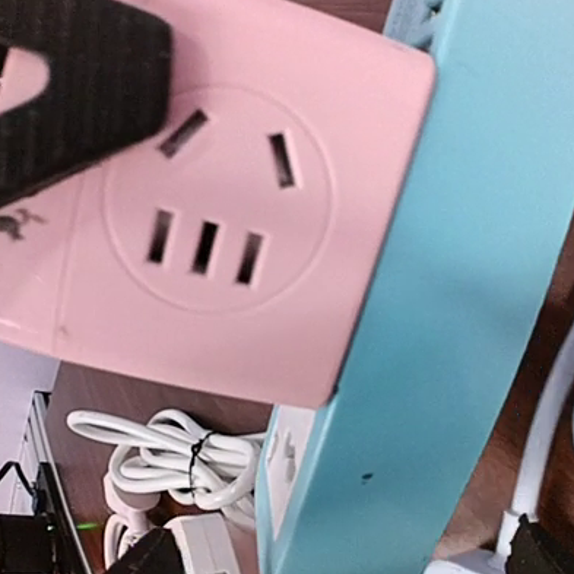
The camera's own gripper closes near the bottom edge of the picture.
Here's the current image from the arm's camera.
- Find the left/right offset of the teal power strip at 516,25 relative to the tips of the gripper. (in cm)
- 2.6 centimeters right.
- Teleop question: on the wrist feed, do I drive up or down to aim at the pale pink adapter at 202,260?
- Up.
- How much left-right adjustment before the fingers are lined up with the pale pink adapter, in cm?
- 2.0 centimeters left.
- How far forward, along the gripper's axis, is the teal power strip at 516,25 from the tips of the jaws, in cm?
- 1.4 centimeters.
